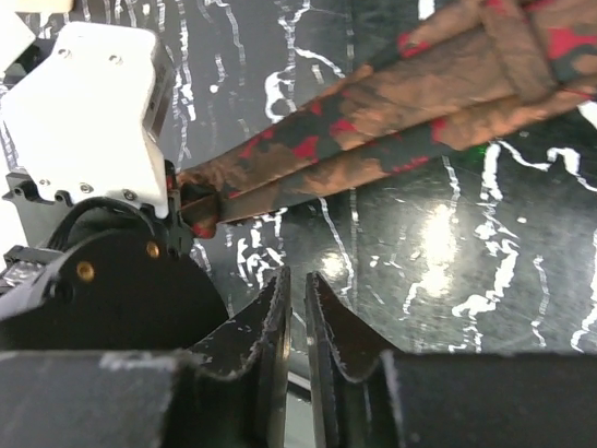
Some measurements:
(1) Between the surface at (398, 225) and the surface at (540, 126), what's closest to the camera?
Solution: the surface at (540, 126)
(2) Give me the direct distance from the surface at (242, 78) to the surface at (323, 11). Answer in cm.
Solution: 7.4 centimetres
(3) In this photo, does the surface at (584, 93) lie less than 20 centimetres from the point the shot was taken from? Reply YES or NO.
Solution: YES
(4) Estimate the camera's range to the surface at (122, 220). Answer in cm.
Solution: 18.4 centimetres
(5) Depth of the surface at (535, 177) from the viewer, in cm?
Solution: 19.0 centimetres
